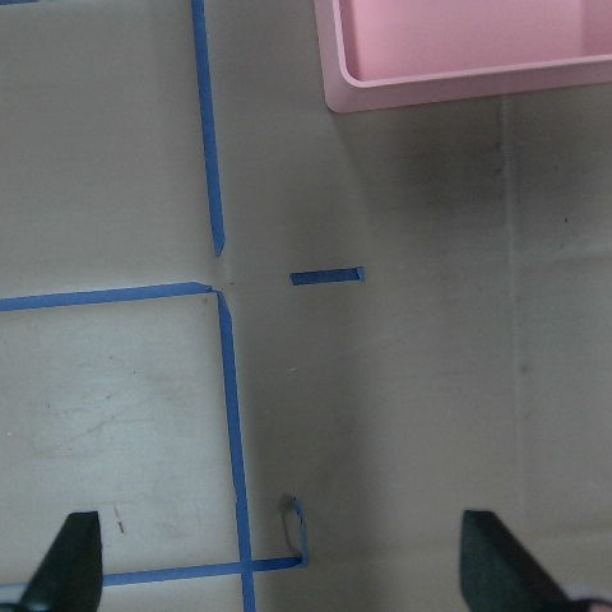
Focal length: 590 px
Lining up with the box seen at (x=466, y=88) — what's the left/right and up/down move for the gripper in cm? Number only. Positive means right and down.
(14.9, -18.5)
Range to the box seen at (x=466, y=88) in cm? Number only.
41.9
